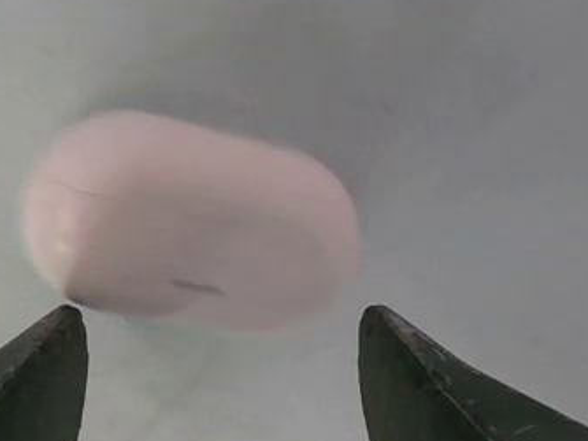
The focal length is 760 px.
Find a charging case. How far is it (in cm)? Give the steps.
Location: (192, 227)
Opposite edges: (25, 196), (358, 248)
Span in pixels = sqrt((358 - 25)^2 + (248 - 196)^2) = 337 px
Actual span ≈ 7.3 cm
Distance = focal length * actual span / span in pixels = 760 * 7.3 / 337 = 16.5 cm
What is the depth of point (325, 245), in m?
0.164
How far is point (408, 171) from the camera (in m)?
0.171
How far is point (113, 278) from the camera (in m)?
0.156
